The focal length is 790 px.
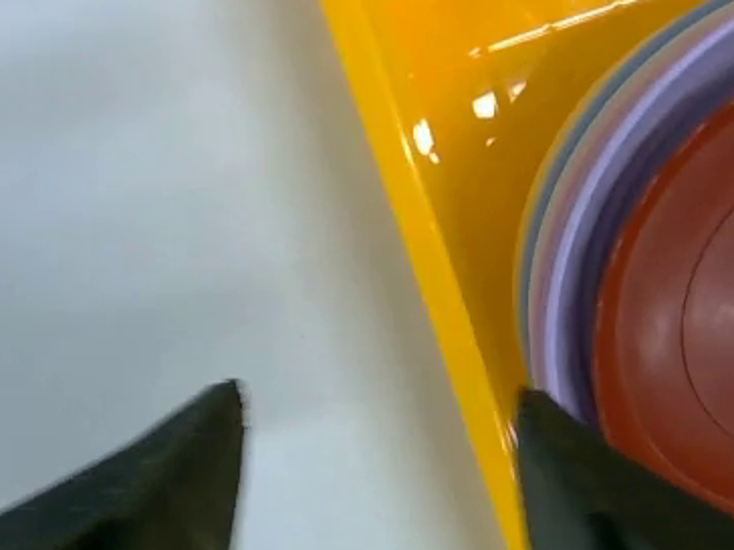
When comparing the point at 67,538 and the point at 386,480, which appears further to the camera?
the point at 386,480

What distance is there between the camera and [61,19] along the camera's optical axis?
0.283 meters

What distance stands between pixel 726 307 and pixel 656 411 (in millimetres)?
38

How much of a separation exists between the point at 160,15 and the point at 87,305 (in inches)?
4.31

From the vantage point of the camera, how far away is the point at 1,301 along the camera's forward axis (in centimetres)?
30.5

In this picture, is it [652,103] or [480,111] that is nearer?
[652,103]

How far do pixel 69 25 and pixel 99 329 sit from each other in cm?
11.0

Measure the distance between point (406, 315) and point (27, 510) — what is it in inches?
8.72

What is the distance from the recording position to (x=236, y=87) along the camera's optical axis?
287mm

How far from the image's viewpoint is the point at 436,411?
1.026 ft

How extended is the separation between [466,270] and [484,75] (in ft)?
0.233

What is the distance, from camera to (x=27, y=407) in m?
0.314

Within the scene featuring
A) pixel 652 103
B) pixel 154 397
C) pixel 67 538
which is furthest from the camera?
pixel 154 397

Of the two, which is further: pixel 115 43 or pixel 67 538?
pixel 115 43

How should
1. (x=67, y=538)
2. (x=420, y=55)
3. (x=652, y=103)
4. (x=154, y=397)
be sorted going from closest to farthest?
(x=67, y=538), (x=652, y=103), (x=420, y=55), (x=154, y=397)

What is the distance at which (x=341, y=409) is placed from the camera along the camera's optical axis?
0.313 meters

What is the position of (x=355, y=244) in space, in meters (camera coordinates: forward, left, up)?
(0.299, 0.004, 0.011)

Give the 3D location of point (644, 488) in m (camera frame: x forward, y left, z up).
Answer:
(0.091, -0.033, -0.025)

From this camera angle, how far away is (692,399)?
23.3 cm

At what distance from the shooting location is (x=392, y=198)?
0.236 m

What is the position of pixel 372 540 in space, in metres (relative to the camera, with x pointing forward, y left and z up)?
(0.326, -0.002, -0.111)

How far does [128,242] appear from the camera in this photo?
30.0cm

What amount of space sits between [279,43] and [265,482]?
170 millimetres
